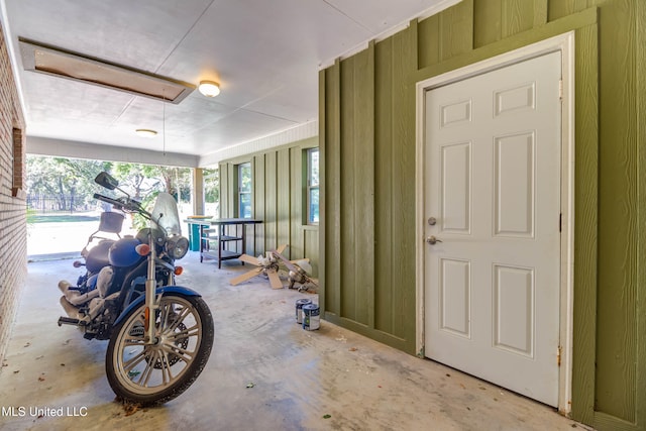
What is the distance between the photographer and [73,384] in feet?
6.50

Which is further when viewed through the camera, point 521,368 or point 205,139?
point 205,139

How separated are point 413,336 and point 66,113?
5.95 meters

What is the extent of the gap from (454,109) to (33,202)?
35.4ft

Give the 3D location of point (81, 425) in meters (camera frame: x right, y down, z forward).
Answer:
(-1.32, 1.15, 1.59)

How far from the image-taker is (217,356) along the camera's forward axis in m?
2.36

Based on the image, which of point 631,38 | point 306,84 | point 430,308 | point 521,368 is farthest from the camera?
point 306,84

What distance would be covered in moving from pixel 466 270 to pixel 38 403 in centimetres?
291

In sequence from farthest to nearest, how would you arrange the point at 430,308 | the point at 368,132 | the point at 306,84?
the point at 306,84, the point at 368,132, the point at 430,308

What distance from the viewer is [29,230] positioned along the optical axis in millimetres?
6895

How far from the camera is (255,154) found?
6469mm

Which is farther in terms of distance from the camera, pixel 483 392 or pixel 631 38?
pixel 483 392

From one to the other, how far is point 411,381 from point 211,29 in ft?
10.4

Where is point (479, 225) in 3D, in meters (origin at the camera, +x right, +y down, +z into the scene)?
(1.10, 0.07, 2.02)

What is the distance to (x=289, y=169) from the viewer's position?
5.59m

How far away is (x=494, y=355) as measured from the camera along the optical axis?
196cm

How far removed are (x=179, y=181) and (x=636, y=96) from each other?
12886 millimetres

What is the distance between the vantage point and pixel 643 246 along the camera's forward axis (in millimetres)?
1447

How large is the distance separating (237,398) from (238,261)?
16.3 ft

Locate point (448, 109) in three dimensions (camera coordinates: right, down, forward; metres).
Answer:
(0.95, -0.80, 2.18)

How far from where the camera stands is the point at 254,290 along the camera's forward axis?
4355 mm

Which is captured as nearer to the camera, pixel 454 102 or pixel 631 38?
pixel 631 38

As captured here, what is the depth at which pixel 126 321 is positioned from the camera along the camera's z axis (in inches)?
69.9
